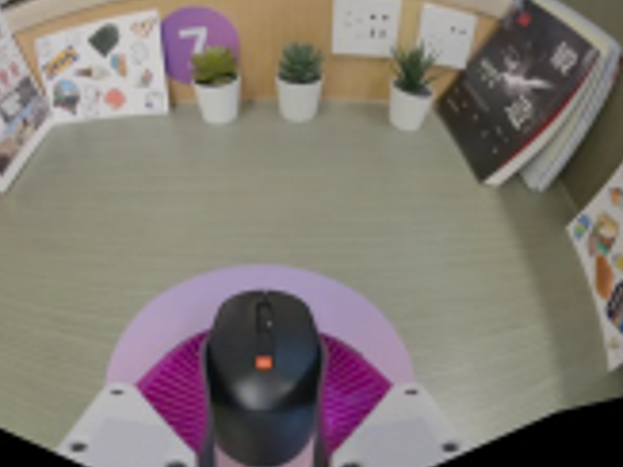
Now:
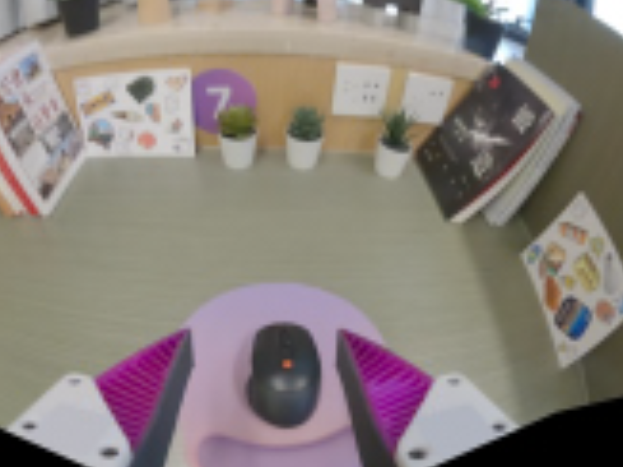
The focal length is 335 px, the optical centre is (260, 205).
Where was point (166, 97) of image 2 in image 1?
[132, 46]
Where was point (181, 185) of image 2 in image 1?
[150, 146]
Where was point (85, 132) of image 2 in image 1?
[50, 96]
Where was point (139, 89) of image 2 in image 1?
[102, 41]
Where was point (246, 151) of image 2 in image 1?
[228, 101]
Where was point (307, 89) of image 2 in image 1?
[300, 25]
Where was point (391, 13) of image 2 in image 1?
out of view
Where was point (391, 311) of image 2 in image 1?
[416, 304]
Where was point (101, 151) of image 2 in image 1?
[67, 116]
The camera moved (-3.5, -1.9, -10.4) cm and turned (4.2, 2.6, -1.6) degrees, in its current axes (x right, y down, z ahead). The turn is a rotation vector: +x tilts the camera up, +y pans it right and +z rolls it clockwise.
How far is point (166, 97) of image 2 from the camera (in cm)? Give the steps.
Same point in image 1: (132, 46)
Lens distortion: too large to triangulate
Estimated depth ≈ 50.6 cm
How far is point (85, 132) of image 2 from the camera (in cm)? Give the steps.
Same point in image 1: (50, 96)
Lens distortion: too large to triangulate
Estimated depth ≈ 53.6 cm
